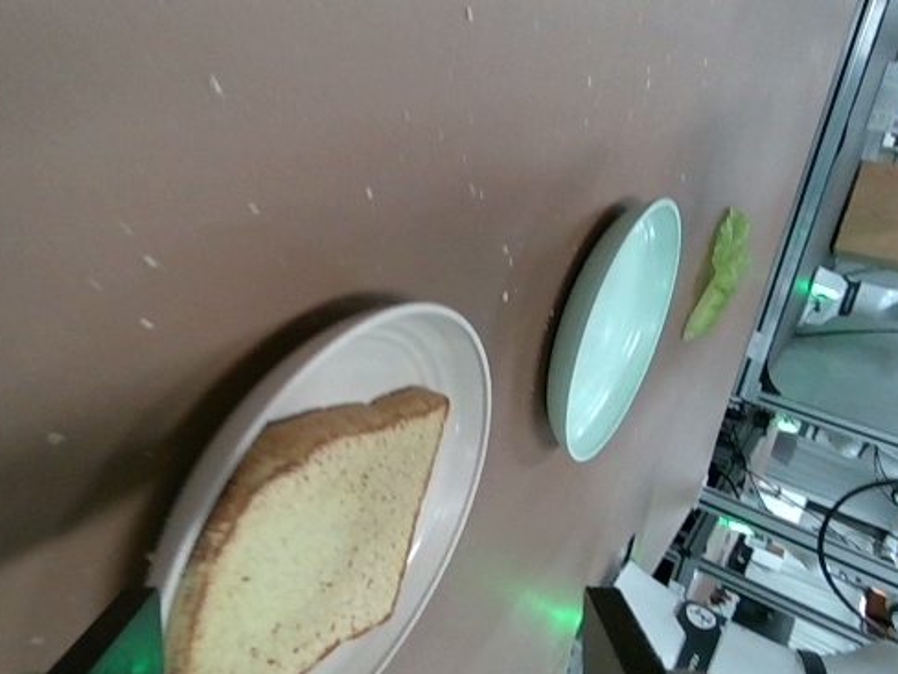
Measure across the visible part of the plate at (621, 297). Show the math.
True span: about 18.7 cm
Edges: (568, 451), (651, 203)
Apparent span = sqrt((651 - 568)^2 + (451 - 203)^2) = 262 px
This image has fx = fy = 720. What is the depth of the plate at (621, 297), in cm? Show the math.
Depth = focal length * true span / apparent span = 720 * 18.7 / 262 = 51.4 cm
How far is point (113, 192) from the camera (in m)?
0.178
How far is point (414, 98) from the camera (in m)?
0.267
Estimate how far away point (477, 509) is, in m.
0.458
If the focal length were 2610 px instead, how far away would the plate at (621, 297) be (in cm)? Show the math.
Depth = focal length * true span / apparent span = 2610 * 18.7 / 262 = 186.3 cm
